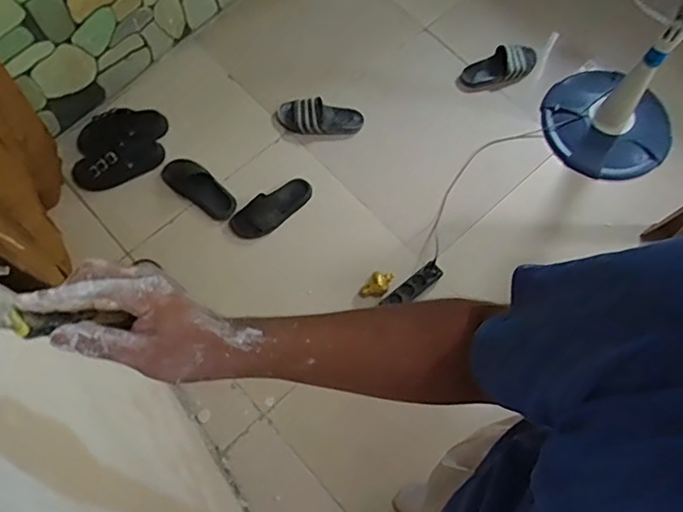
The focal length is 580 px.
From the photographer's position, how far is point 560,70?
6.197 ft

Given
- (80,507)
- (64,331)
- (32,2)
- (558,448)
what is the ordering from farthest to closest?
(32,2), (80,507), (64,331), (558,448)

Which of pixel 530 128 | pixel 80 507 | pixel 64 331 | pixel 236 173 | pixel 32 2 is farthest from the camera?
pixel 530 128

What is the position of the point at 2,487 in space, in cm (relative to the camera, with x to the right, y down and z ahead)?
(-29.2, 19.9, 49.7)

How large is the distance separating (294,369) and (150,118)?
150.8cm

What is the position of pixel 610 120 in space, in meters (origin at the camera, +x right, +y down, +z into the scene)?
(0.832, -0.420, 1.783)

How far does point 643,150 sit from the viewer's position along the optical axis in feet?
5.82

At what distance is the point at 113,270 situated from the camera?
1.365 ft

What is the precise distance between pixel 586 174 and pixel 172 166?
126.4 centimetres

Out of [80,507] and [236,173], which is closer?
[80,507]

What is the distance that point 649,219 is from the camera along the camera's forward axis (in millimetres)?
1736

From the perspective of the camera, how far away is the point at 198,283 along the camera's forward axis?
168.5 centimetres

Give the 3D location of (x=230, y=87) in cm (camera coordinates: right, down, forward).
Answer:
(-35.0, -53.2, 181.8)

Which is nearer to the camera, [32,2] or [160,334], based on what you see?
[160,334]

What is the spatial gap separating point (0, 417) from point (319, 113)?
53.41 inches

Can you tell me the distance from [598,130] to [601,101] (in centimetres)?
8.9

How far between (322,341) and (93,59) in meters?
1.54

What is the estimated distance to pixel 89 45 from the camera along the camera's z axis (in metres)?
1.62

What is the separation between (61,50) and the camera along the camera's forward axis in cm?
156.5

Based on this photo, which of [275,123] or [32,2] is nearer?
[32,2]

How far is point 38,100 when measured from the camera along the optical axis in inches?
64.00

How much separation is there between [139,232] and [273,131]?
20.44 inches

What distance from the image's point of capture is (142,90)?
6.158 ft
